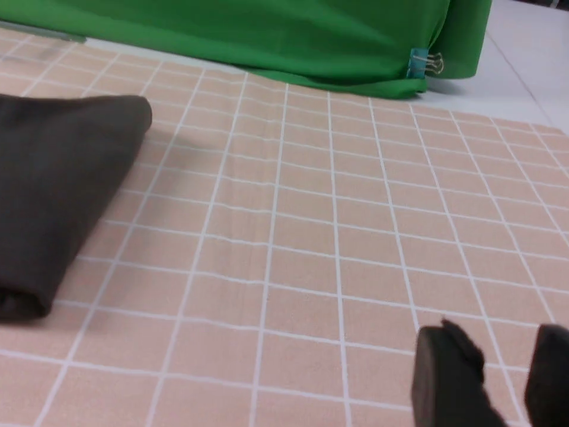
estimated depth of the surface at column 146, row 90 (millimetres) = 574
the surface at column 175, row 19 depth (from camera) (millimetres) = 670
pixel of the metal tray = not in this picture
